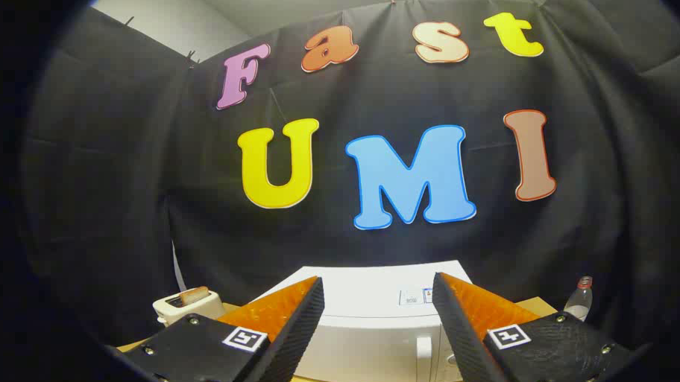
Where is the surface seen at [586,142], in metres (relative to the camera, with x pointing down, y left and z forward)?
(-0.163, -0.733, 0.436)

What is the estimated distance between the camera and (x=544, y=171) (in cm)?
49.5

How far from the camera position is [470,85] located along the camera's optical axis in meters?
0.58

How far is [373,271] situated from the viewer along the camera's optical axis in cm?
53.6

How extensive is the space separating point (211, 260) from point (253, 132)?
1.865ft

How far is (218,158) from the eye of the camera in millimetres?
826

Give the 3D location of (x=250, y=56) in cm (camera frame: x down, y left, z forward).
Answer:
(-65.3, 42.1, 86.2)

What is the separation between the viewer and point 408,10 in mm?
667

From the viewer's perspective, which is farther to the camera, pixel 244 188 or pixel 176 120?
pixel 176 120

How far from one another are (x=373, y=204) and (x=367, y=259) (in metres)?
0.18

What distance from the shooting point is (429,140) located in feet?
1.99

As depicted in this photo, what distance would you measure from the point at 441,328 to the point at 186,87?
1.42 metres

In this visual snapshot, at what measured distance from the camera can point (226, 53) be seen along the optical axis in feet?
3.01

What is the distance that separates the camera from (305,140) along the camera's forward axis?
2.382ft

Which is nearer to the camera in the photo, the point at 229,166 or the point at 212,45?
the point at 229,166

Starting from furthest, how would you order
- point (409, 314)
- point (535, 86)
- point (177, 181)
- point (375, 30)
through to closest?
point (177, 181) > point (375, 30) > point (535, 86) > point (409, 314)

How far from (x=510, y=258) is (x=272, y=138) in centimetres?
83.9

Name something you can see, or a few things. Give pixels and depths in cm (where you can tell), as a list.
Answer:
- clear bottle (580, 298)
- microwave (373, 335): 29.1 cm
- pale toaster (188, 305)
